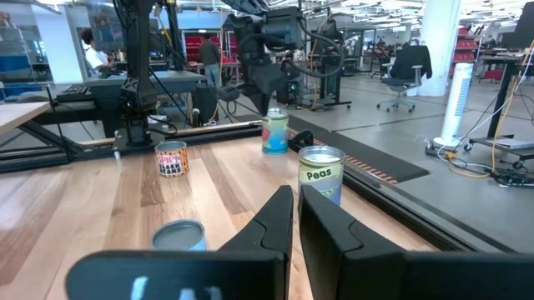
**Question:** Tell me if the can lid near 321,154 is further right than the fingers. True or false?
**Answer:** true

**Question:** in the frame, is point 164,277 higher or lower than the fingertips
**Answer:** lower

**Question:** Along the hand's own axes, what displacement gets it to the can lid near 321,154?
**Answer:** 6.1 cm right / 8.6 cm down / 27.5 cm forward

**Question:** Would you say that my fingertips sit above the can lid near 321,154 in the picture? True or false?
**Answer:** false

